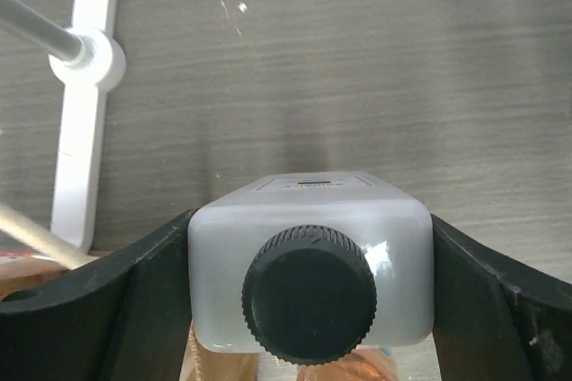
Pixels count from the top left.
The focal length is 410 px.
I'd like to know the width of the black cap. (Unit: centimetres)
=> 3.4 centimeters
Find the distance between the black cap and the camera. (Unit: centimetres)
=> 10.4 centimeters
